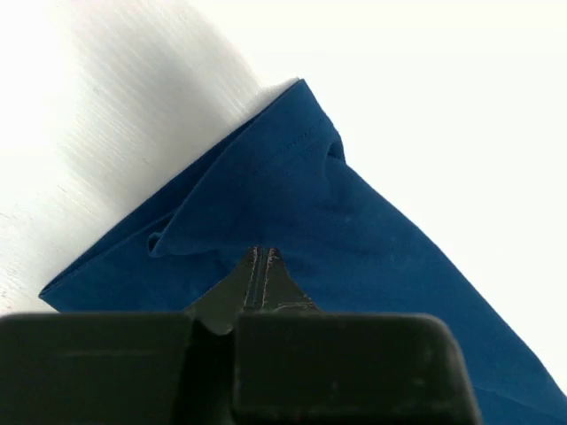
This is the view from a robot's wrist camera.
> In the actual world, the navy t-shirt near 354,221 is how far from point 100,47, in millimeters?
Looks like 144 mm.
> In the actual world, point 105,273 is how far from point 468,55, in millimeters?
Looks like 215 mm.
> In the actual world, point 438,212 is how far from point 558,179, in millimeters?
Looks like 67 mm.
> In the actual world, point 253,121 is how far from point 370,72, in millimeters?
Looks like 58 mm.
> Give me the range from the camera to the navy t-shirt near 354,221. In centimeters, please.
The depth is 18.7 cm.
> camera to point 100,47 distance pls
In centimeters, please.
14.6 cm, roughly.
